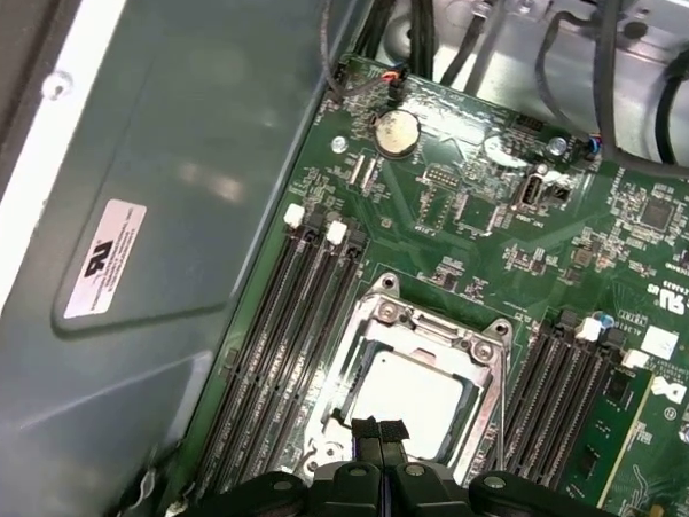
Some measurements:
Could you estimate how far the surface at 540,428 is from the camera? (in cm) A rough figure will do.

20cm.

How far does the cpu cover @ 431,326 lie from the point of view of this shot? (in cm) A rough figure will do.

20cm.

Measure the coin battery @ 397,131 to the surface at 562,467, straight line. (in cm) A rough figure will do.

17cm.

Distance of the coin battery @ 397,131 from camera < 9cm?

No.

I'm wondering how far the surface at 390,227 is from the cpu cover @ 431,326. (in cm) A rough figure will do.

5cm.

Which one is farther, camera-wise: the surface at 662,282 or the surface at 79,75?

The surface at 662,282.

